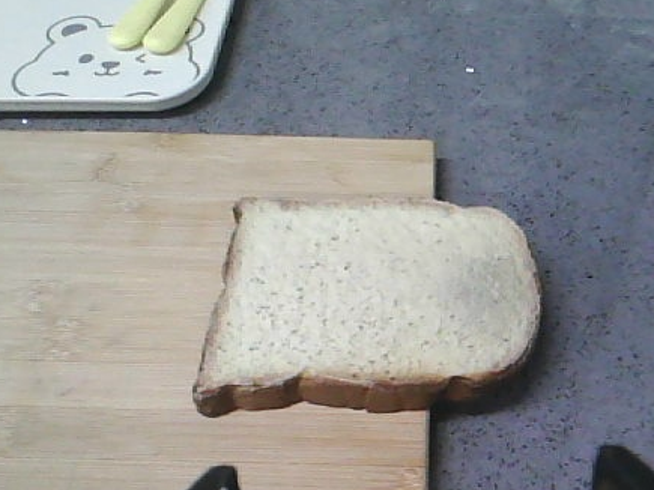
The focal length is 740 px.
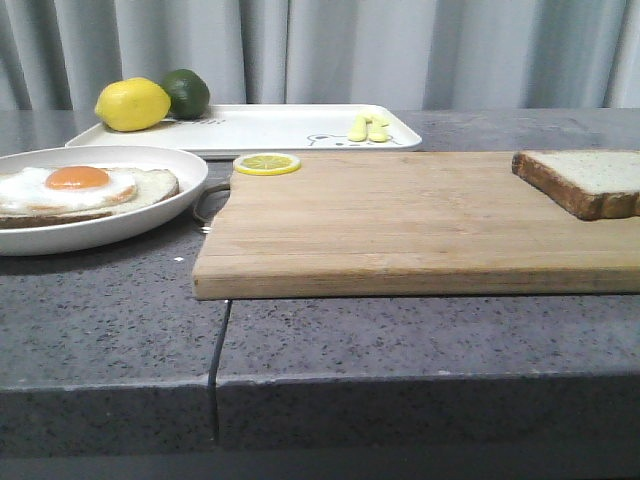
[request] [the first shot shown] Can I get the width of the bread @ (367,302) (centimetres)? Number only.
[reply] 13.7
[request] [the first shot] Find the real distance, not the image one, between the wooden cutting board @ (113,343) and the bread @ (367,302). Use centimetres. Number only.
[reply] 11.2
